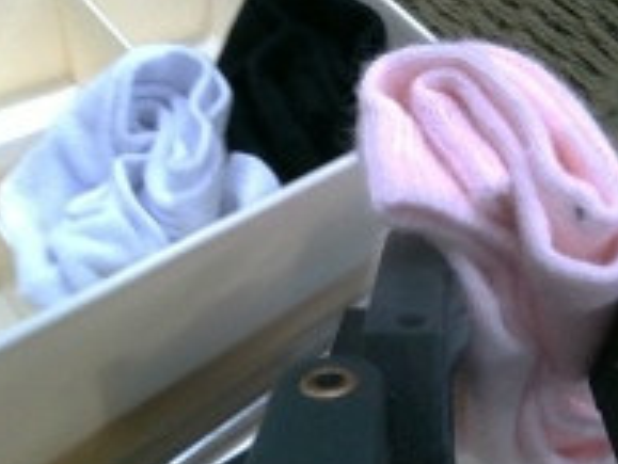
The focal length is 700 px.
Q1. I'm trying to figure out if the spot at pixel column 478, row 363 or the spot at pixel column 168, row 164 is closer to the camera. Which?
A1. spot at pixel column 478, row 363

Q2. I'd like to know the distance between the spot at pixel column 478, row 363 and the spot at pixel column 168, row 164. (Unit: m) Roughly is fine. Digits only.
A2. 0.10

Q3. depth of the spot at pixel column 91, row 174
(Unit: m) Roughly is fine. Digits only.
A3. 0.19

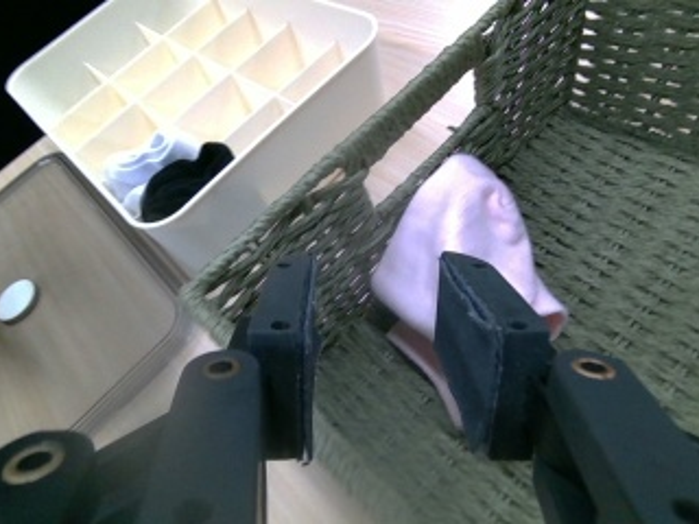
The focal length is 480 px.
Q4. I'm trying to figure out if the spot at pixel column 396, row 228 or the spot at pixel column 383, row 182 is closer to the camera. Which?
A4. spot at pixel column 396, row 228

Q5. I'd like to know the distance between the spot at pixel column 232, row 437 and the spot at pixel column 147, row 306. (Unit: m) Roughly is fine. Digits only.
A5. 0.30

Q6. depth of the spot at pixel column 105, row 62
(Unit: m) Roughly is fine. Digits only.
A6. 0.44

